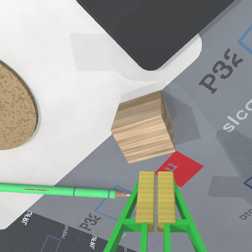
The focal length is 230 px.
The camera sees the block at x=144, y=127 at a depth of 0.141 m.
Between the spot at x=94, y=181 and the spot at x=63, y=66, the object deeper in the scene is the spot at x=94, y=181.
Of the spot at x=18, y=12 and the pen at x=50, y=190, the lower depth value goes to the spot at x=18, y=12.
The range from the camera to the spot at x=227, y=181 is 0.208 m.
Comparing the spot at x=182, y=169 with the spot at x=32, y=24, the nearer to the camera is the spot at x=32, y=24.
The block at x=144, y=127 lies at a distance from the pen at x=50, y=190 of about 0.137 m.
The range from the camera to the spot at x=237, y=140 is 0.181 m.
